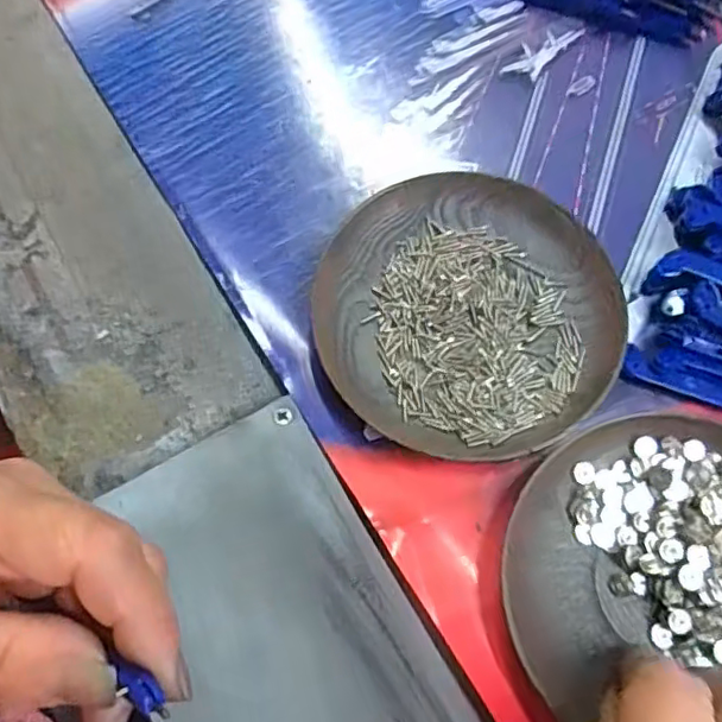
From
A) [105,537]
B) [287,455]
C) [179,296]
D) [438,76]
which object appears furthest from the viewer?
[438,76]

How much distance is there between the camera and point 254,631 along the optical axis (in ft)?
0.781

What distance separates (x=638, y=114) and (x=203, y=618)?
0.278 m

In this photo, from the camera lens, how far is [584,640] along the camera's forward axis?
0.764ft

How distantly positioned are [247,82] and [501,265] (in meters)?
0.149

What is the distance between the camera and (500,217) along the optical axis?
286mm

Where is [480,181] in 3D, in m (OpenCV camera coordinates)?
(0.050, -0.075, 0.287)

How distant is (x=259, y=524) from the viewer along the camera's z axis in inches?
9.90

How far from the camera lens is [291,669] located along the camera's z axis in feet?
0.766

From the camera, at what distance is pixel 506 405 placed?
25.7 centimetres

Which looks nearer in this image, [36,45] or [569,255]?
[569,255]

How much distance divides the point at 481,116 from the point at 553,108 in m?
0.033

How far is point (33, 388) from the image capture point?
0.279 m

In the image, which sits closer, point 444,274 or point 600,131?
point 444,274

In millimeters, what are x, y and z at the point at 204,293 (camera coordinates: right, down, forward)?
(-65, -28, 289)

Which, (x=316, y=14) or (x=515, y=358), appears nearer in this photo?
(x=515, y=358)

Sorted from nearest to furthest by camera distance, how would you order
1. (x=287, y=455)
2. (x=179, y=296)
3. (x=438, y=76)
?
(x=287, y=455), (x=179, y=296), (x=438, y=76)

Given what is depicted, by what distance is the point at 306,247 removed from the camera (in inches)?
11.56

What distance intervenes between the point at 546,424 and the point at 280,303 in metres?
0.115

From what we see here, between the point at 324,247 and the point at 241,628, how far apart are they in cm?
15.2

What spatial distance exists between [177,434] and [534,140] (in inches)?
7.89

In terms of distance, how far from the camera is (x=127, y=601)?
17.1 centimetres

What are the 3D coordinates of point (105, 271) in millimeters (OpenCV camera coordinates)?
(-109, -38, 294)
